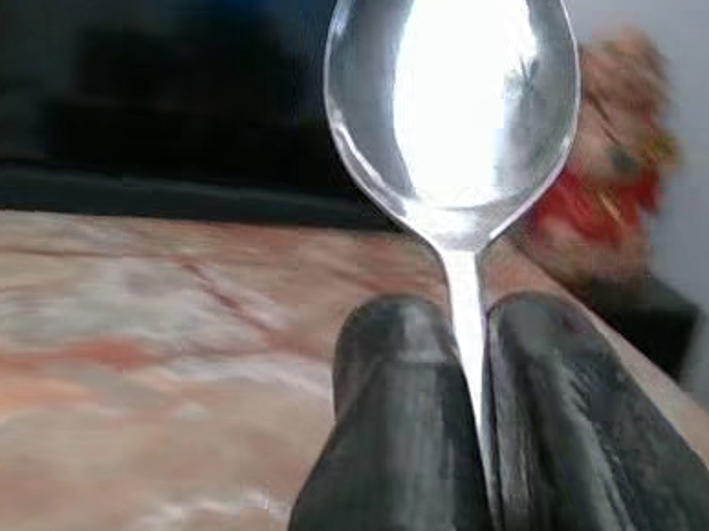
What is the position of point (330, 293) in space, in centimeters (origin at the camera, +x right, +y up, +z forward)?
(-2.0, -2.6, 62.9)

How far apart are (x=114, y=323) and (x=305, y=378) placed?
0.152 metres

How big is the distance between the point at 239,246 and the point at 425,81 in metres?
0.645

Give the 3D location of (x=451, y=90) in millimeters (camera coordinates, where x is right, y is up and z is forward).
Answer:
(16, 28, 123)

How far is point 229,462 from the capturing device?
0.368m

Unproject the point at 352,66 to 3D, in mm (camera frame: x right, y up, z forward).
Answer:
(0, 33, 125)

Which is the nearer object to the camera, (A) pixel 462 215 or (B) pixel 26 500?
(A) pixel 462 215

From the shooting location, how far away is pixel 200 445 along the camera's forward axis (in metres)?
0.380

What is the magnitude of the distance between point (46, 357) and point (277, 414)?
15.6 cm

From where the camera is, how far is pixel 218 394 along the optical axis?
0.434 meters

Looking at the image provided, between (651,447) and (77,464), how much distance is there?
34.0 cm

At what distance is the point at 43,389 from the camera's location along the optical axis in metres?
0.421

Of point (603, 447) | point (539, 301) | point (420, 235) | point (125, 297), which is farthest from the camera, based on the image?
point (125, 297)

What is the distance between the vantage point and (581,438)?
65mm

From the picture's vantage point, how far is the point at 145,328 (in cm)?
51.5

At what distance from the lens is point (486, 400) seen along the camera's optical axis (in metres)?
0.095

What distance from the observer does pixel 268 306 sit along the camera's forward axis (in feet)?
1.907

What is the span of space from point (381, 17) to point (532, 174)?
3.6 centimetres

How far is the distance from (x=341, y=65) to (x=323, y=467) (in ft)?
0.255

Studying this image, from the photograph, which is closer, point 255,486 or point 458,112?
point 458,112

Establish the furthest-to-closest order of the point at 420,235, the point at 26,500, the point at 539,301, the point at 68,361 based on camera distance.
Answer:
the point at 68,361
the point at 26,500
the point at 420,235
the point at 539,301

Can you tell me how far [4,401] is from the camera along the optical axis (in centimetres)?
40.3
